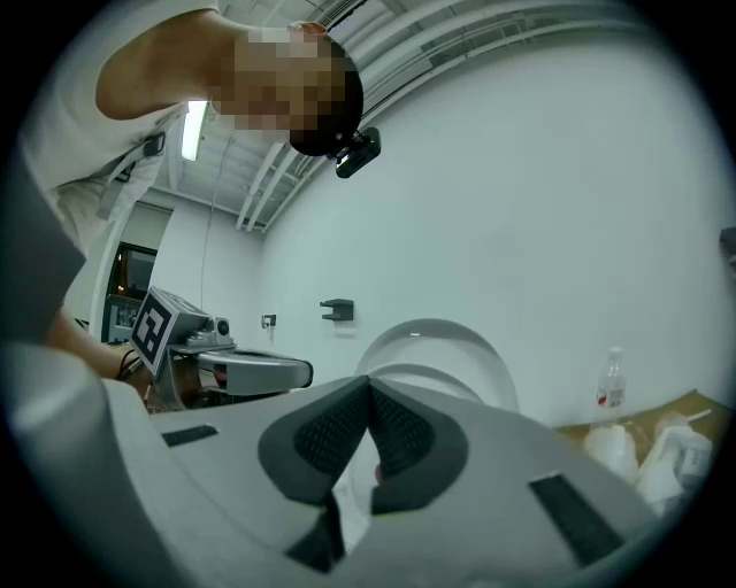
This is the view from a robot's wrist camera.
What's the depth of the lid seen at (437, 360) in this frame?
Its depth is about 0.314m.
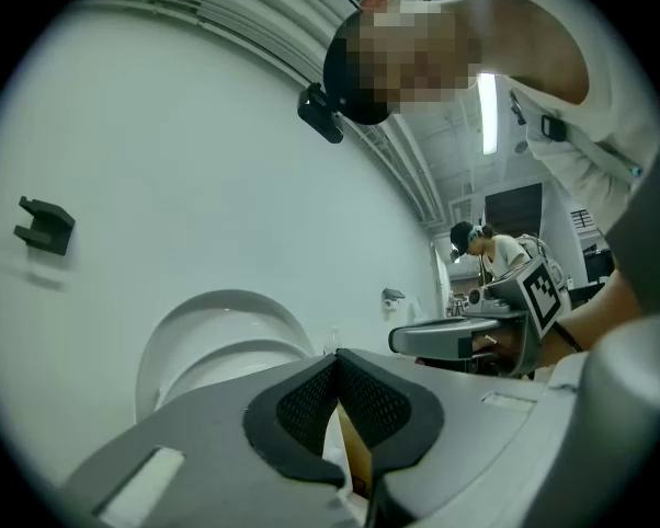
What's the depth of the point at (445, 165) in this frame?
Its depth is about 1.960m.
